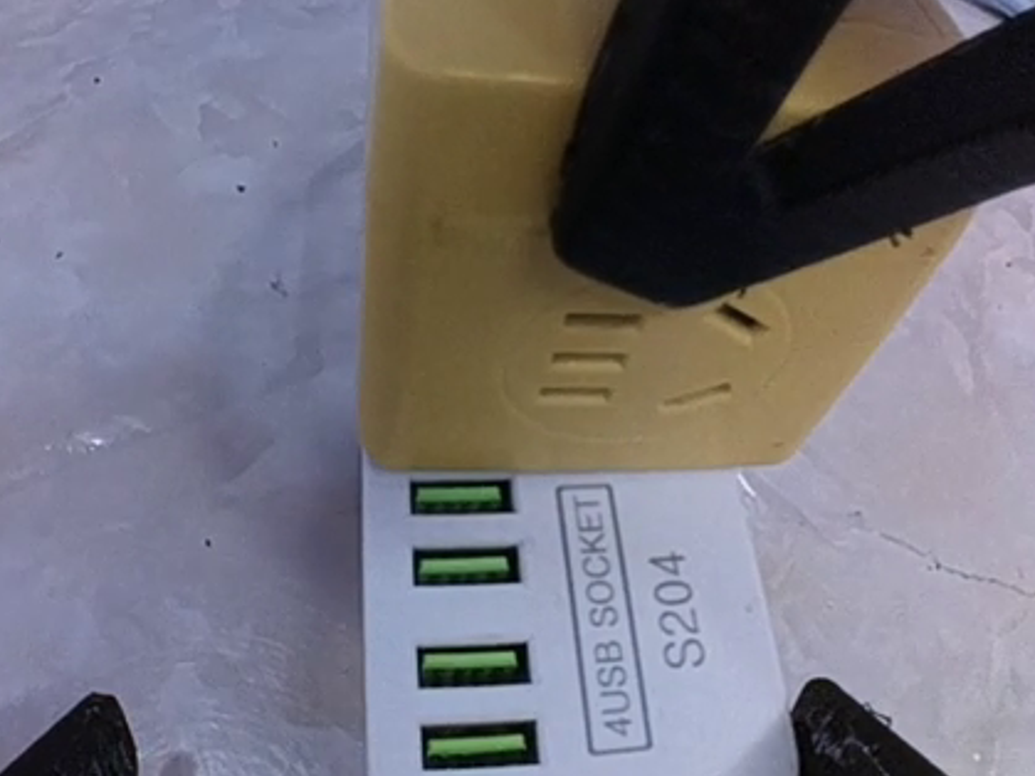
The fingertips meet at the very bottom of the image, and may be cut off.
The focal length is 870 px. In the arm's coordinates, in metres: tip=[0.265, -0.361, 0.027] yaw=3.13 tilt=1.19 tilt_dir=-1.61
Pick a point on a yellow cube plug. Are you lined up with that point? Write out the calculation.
Yellow cube plug: at (465, 208)
Spot straight below the gripper: (458, 739)
Gap right in the picture ≈ -0.003 m
Gap up in the picture ≈ 0.027 m
Picture right, in the arm's axes = (cos(yaw), sin(yaw)) = (cos(3.13), sin(3.13)) = (-1.000, 0.012)
Picture up, in the arm's axes = (-sin(yaw), cos(yaw)) = (-0.012, -1.000)
Move = gap right * picture right + gap up * picture up = -0.003 * (-1.000, 0.012) + 0.027 * (-0.012, -1.000) = (0.003, -0.027) m
New position = tip + move = (0.265, -0.361) + (0.003, -0.027) = (0.268, -0.388) m
Distance to move = sqrt(0.003^2 + (-0.027)^2) = 0.027 m
Lined up (within 0.02 m)? 0.027 >= 0.02, so no
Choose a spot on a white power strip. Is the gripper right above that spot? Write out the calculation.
White power strip: at (576, 712)
Spot straight below the gripper: (458, 739)
Gap right in the picture ≈ 0.012 m
Gap up in the picture ≈ 0.000 m
Picture right, in the arm's axes = (cos(yaw), sin(yaw)) = (cos(3.13), sin(3.13)) = (-1.000, 0.012)
Picture up, in the arm's axes = (-sin(yaw), cos(yaw)) = (-0.012, -1.000)
Move = gap right * picture right + gap up * picture up = 0.012 * (-1.000, 0.012) + 0.000 * (-0.012, -1.000) = (-0.012, 0.000) m
New position = tip + move = (0.265, -0.361) + (-0.012, 0.000) = (0.253, -0.361) m
Distance to move = sqrt((-0.012)^2 + 0.000^2) = 0.012 m
Lined up (within 0.02 m)? 0.012 < 0.02, so yes
